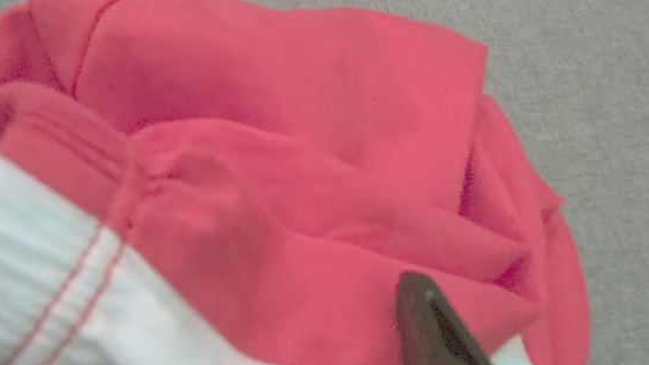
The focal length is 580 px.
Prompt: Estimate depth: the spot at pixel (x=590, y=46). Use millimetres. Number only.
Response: 330

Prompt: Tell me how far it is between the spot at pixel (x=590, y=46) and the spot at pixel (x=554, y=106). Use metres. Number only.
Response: 0.051

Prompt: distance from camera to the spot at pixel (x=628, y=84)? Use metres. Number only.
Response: 0.328

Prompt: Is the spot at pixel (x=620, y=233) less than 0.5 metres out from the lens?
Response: yes

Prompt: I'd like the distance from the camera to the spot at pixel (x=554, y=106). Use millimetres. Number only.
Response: 306

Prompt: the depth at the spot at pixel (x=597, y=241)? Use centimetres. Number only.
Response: 27.8

